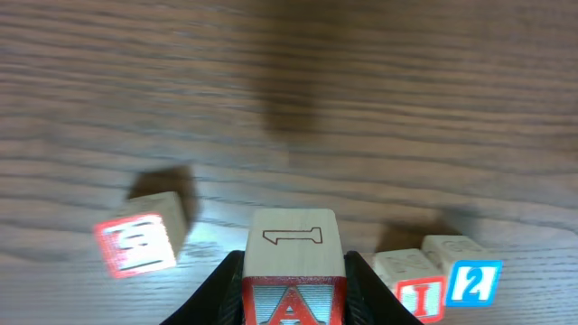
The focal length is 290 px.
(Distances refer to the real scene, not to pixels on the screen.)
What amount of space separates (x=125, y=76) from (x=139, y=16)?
30mm

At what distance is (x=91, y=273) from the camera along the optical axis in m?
0.17

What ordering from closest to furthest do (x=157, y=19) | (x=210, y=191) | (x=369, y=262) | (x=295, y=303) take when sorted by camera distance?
(x=295, y=303) → (x=157, y=19) → (x=210, y=191) → (x=369, y=262)

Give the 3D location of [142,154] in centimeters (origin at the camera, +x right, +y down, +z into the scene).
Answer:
(-8.0, -0.5, 15.7)

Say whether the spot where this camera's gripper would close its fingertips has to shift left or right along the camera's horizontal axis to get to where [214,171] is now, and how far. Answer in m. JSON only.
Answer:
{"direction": "left", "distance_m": 0.042}

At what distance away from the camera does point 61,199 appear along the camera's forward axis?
0.515 ft

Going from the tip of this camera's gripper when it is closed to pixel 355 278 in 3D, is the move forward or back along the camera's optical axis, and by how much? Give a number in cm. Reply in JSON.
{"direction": "back", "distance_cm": 2.1}

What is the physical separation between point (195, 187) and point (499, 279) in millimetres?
215

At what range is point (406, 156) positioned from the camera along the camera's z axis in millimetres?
174

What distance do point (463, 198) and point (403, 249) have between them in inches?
1.99

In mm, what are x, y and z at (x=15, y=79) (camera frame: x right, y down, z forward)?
(-134, -41, 142)

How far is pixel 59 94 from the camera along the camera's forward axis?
14.5 centimetres

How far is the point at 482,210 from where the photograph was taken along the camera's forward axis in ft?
0.62

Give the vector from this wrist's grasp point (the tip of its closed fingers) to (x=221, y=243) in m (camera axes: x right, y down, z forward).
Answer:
(-0.040, 0.014, 0.078)

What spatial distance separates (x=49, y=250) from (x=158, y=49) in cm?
12.8

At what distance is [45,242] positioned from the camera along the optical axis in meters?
0.16

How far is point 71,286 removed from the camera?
6.66 inches

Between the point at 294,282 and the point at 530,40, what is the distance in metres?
0.19

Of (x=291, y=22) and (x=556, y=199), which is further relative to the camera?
(x=556, y=199)

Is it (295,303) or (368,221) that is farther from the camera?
(368,221)

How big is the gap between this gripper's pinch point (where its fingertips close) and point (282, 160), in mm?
79

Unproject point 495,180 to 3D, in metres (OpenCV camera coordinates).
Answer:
(0.130, 0.011, 0.185)

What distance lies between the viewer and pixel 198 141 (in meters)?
0.16

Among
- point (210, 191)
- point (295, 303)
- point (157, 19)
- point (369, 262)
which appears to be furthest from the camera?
point (369, 262)

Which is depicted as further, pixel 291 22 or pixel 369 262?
pixel 369 262

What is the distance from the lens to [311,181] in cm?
17.1

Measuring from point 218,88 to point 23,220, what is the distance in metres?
0.13
